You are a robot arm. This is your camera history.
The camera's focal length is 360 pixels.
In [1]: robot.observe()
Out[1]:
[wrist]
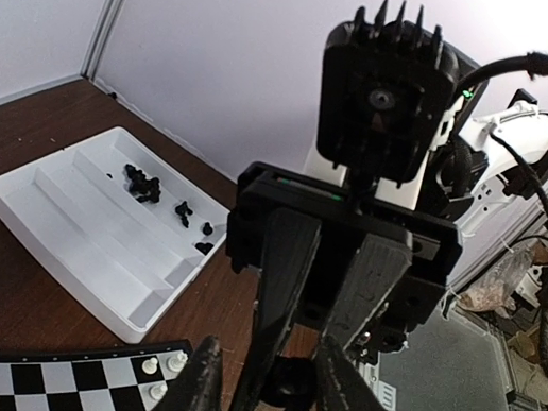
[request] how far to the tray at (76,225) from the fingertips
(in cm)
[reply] 42.6
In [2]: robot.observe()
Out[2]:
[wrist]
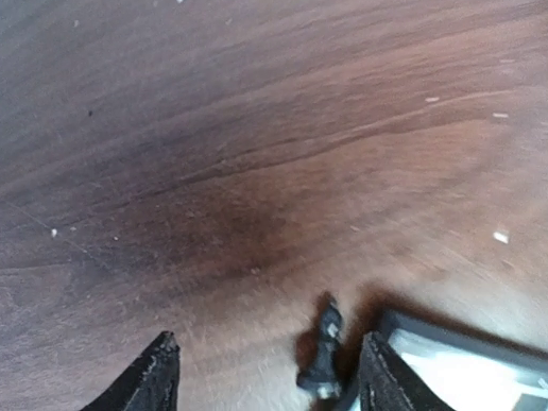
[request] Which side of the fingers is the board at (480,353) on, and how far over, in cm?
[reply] right: 8.5
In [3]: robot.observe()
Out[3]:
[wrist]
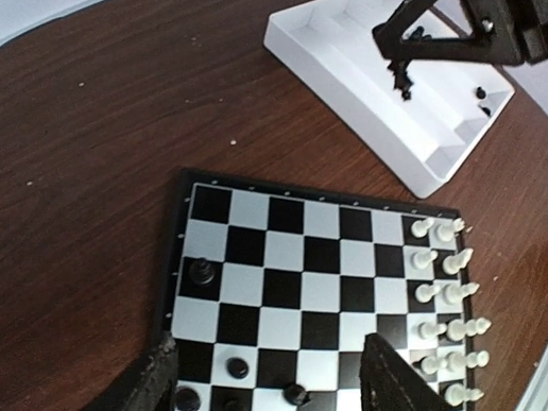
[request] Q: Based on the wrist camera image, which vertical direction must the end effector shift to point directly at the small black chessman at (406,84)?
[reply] up
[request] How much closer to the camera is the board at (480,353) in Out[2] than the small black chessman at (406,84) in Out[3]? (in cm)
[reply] 7.5
